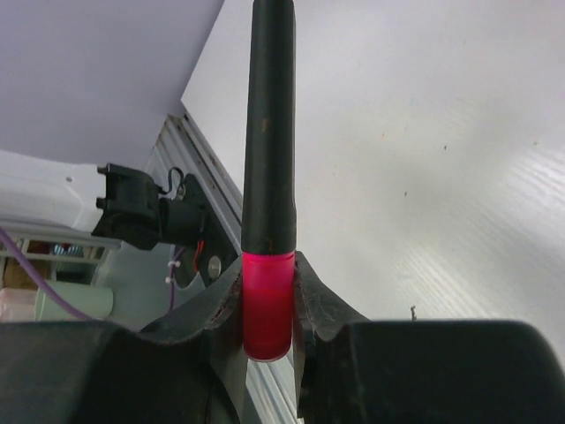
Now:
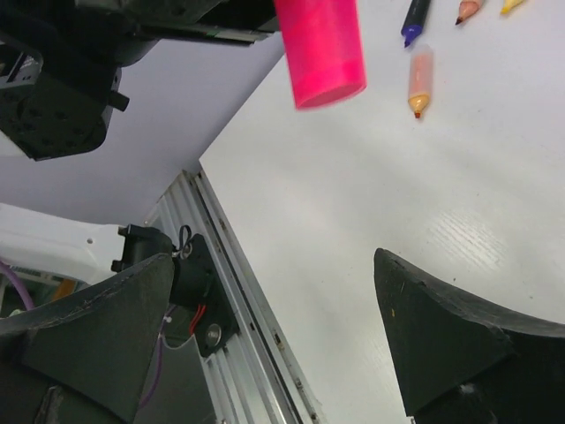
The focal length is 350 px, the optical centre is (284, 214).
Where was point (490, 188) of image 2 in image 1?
[483, 31]
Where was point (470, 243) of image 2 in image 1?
[463, 103]
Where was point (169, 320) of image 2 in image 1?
[178, 264]
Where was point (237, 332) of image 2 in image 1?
[236, 259]
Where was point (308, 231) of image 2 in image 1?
hidden
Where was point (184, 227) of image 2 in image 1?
[173, 169]
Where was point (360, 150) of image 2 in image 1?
[334, 36]
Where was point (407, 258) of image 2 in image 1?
[395, 140]
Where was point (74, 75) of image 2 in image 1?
moved
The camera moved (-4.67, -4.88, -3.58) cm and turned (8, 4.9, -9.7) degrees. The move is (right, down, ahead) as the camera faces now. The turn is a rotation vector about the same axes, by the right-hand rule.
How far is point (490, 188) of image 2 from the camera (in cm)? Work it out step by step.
Match in image 1: (483, 31)
Lens distortion: small
With the camera's turn undone = (483, 31) rotated by (-8, -4.9, 9.7) degrees = (457, 125)
Disparity in y = 125 - 188 = -63 px
Pixels from centre = 125 - 214 = -89 px
Depth = (focal length × move down - pixels from centre × move ahead) / disparity = (350 × (-4.88) - (-89) × (-3.58)) / (-63) = (-1708 - 318.62) / (-63) = -2026.62 / (-63) = 32.2 cm
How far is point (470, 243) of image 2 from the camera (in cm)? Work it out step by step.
Match in image 1: (463, 103)
Lens distortion: small
With the camera's turn undone = (463, 103) rotated by (-8, -4.9, 9.7) degrees = (433, 185)
Disparity in y = 185 - 243 = -58 px
Pixels from centre = 185 - 214 = -29 px
Depth = (focal length × move down - pixels from centre × move ahead) / disparity = (350 × (-4.88) - (-29) × (-3.58)) / (-58) = (-1708 - 103.82) / (-58) = -1811.82 / (-58) = 31.2 cm
